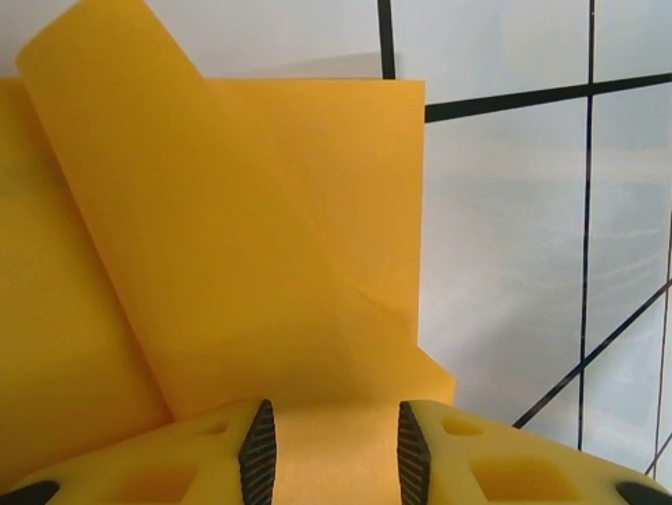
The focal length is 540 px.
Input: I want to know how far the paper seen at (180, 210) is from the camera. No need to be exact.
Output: 8 centimeters
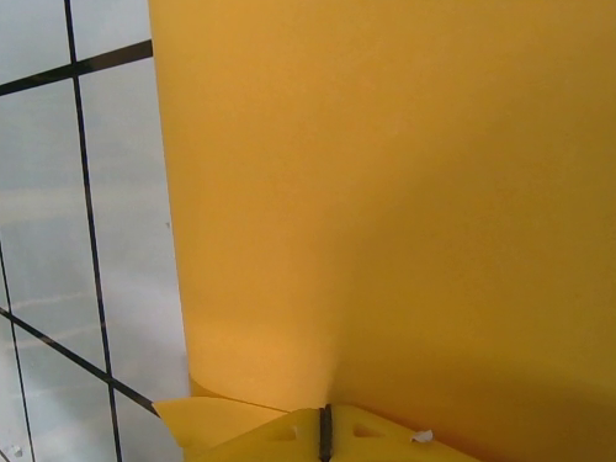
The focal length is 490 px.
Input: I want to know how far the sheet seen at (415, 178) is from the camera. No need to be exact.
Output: 7 centimeters
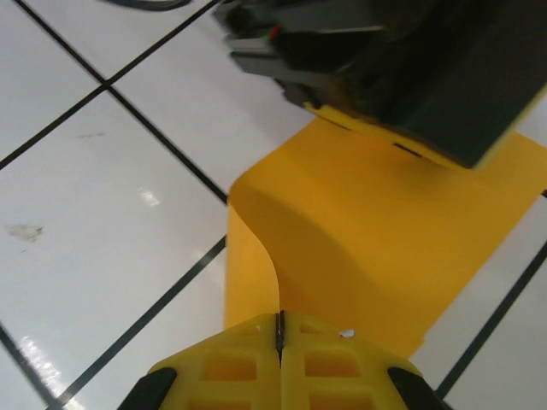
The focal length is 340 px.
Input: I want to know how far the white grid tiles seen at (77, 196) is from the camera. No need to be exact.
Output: 15 centimeters
